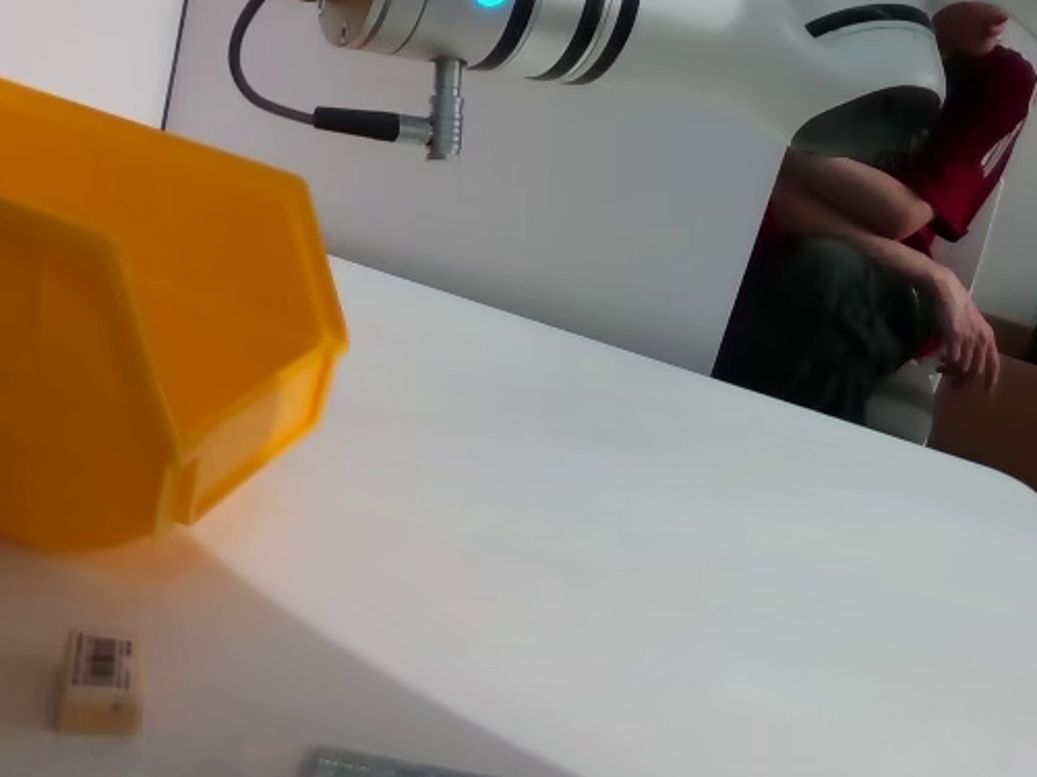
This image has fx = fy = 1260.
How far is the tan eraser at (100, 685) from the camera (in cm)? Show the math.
Physical size ≈ 3.1 cm
Opposite edges: (100, 632), (100, 734)
Apparent size = 734 − 632 = 102 px
Distance = focal length × physical size ÷ apparent size = 1260 × 3.1 ÷ 102 = 38.3 cm
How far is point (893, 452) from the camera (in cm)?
73.9
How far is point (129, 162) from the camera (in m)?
0.519
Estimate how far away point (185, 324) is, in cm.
52.1
